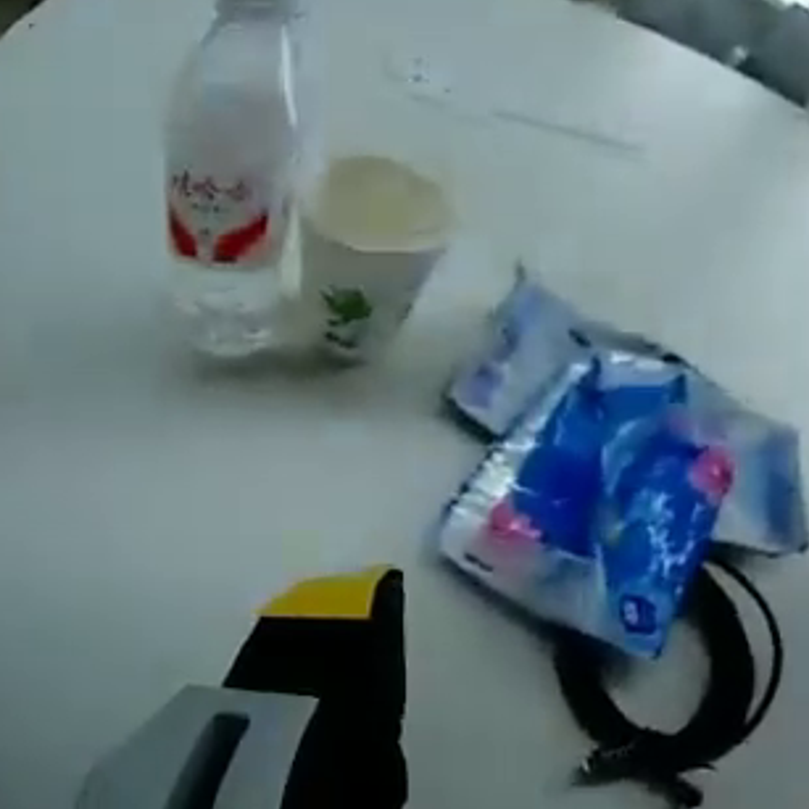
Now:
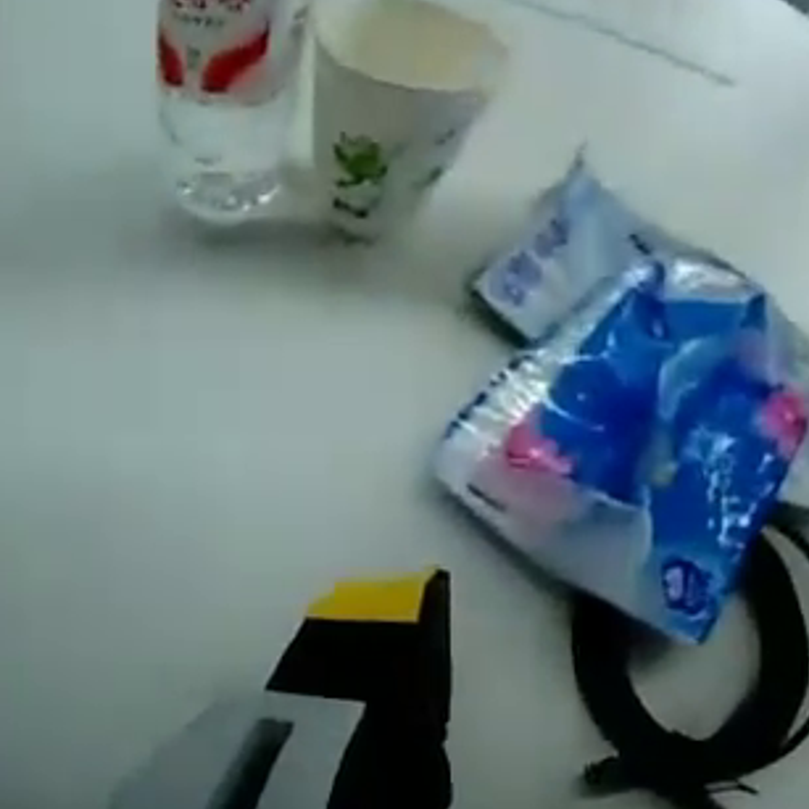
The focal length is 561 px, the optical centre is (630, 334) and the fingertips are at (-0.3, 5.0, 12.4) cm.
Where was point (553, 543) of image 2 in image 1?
[533, 592]
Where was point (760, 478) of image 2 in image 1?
[693, 524]
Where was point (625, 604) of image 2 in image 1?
[594, 633]
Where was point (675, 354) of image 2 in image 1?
[614, 436]
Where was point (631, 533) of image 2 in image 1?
[590, 580]
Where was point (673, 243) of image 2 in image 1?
[607, 334]
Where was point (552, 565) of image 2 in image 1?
[534, 608]
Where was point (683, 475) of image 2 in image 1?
[629, 531]
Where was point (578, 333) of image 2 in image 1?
[534, 425]
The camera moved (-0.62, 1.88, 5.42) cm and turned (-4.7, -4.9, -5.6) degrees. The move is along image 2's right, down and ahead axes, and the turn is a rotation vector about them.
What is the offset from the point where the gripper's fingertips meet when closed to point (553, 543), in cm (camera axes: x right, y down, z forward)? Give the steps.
Match in image 1: (533, 592)
Lens distortion: too large to triangulate
Estimated depth ~ 15.0 cm
Right of the camera ~ -2.2 cm
Down from the camera ~ 5.9 cm
Offset = (right, down, depth) - fingertips = (-2.2, 5.9, 15.0) - (-0.3, 5.0, 12.4) = (-1.9, 0.9, 2.6) cm
Between the fingers? no
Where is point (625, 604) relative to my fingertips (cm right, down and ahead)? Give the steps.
Match in image 1: (594, 633)
Lens distortion: too large to triangulate
Estimated depth ~ 14.9 cm
Right of the camera ~ -0.1 cm
Down from the camera ~ 7.8 cm
Offset = (right, down, depth) - fingertips = (-0.1, 7.8, 14.9) - (-0.3, 5.0, 12.4) = (0.2, 2.8, 2.5) cm
Between the fingers? no
